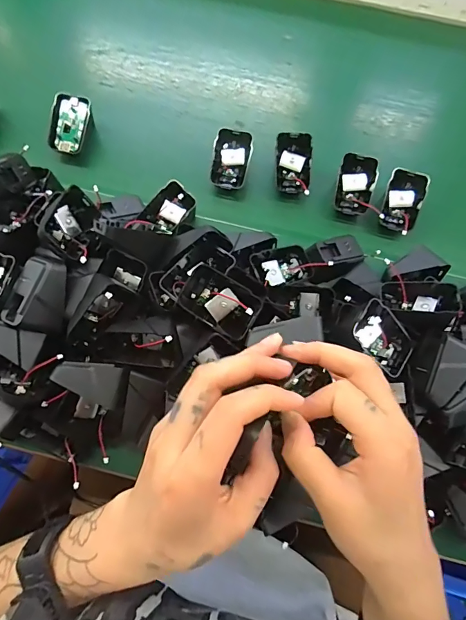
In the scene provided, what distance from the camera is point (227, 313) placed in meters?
0.356

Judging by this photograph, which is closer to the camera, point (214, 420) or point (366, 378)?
point (214, 420)

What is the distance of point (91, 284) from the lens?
36.6 centimetres

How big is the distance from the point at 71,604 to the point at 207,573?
123 millimetres

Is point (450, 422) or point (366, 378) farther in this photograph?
point (450, 422)

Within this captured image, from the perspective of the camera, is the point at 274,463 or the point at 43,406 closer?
the point at 274,463

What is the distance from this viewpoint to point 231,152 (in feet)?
1.566

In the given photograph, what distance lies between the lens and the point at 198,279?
0.347 m

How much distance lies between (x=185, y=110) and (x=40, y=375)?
0.385 metres

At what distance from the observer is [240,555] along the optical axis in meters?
0.412

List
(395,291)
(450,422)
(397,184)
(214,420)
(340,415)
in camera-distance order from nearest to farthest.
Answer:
(214,420) → (340,415) → (450,422) → (395,291) → (397,184)

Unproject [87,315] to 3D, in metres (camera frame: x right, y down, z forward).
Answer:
(-0.135, 0.005, 0.364)

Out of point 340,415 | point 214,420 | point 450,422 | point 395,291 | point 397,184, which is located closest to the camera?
point 214,420

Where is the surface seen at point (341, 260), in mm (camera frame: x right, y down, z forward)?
(118, -53, 425)

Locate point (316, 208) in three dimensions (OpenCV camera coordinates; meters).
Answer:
(0.106, -0.129, 0.502)

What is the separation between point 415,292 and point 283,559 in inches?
12.94

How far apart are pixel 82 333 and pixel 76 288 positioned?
4.3 cm

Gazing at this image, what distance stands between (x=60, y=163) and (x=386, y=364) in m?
0.455

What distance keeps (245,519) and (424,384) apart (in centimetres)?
22.4

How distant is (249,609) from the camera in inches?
11.66

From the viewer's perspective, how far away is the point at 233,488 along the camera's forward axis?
0.736ft

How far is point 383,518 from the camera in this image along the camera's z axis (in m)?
0.210

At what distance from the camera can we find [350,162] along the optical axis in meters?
0.468
